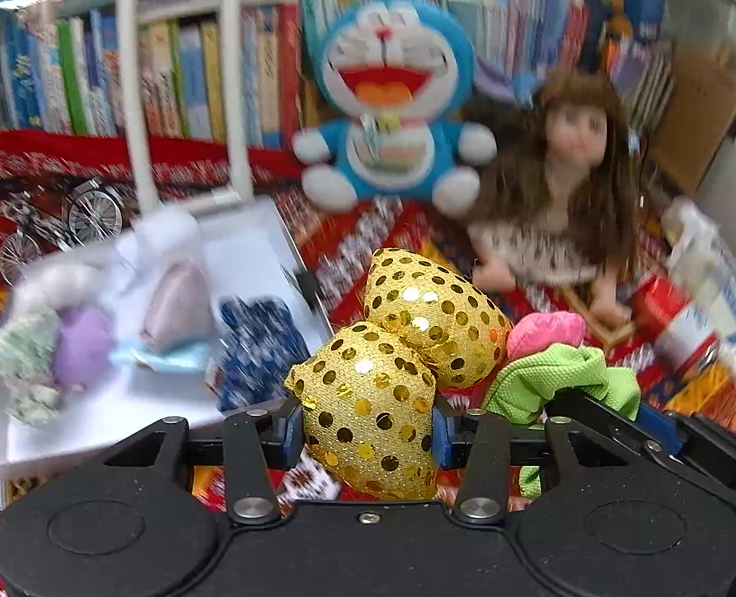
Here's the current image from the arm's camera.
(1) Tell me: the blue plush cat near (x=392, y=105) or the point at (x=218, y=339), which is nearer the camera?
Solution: point at (x=218, y=339)
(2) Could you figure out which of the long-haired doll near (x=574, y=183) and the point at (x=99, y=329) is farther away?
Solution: long-haired doll near (x=574, y=183)
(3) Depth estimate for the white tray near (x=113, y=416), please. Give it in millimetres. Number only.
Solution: 234
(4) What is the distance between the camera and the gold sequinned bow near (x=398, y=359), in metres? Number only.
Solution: 0.138
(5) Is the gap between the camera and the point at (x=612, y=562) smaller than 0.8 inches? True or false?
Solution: False
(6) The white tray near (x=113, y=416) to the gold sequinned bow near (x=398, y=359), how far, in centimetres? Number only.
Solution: 23.2
